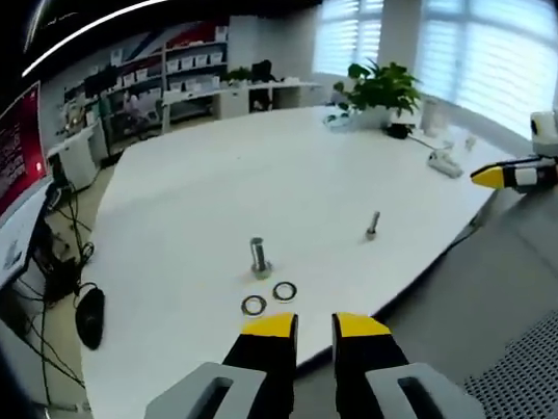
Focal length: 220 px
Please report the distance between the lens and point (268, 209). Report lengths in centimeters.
Approximately 46.8 centimetres.
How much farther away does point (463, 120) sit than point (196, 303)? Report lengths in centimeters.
Approximately 128.9 centimetres.
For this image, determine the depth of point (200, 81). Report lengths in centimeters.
Approximately 444.0 centimetres.
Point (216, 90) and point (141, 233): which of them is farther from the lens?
Point (216, 90).
